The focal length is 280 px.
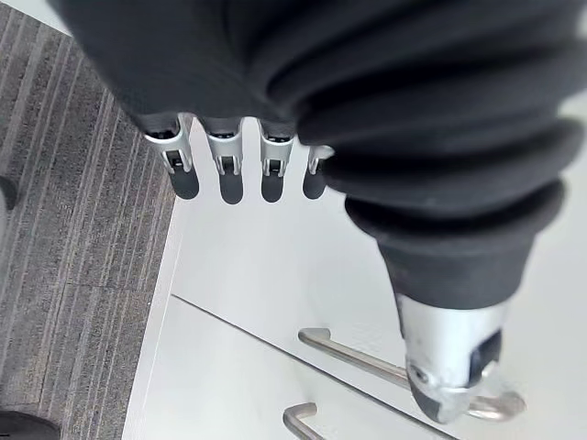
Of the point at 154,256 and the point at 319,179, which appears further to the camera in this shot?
the point at 154,256

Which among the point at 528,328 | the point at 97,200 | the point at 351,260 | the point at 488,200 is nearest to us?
the point at 488,200

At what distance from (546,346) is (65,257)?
2.009 ft

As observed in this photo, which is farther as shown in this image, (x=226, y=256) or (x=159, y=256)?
(x=159, y=256)

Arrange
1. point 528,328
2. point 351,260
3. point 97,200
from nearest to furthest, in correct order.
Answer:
point 528,328 → point 351,260 → point 97,200

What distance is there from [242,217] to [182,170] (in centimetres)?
25.2

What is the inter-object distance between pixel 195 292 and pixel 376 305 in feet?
1.05

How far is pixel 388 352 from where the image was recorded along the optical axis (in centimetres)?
18.9

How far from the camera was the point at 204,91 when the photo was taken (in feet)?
0.21

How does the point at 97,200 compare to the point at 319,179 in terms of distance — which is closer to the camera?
the point at 319,179

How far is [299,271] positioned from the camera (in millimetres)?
283

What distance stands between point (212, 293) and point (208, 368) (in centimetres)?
9.8

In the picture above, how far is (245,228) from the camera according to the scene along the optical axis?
0.38m

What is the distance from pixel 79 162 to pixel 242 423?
1.585 feet

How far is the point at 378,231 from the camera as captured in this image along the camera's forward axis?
5.5 cm

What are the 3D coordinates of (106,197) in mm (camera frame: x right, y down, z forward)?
(-350, -52, 501)

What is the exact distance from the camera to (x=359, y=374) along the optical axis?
0.20 m

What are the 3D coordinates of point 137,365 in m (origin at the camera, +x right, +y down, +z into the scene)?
(-0.319, 0.269, 0.539)

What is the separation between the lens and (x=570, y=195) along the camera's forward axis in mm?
131

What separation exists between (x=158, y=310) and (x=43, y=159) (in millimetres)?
312

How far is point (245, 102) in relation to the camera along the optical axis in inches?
2.67

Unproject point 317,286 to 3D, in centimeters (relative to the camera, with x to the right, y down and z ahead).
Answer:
(1.5, 5.5, 25.8)

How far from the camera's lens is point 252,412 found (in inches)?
11.71
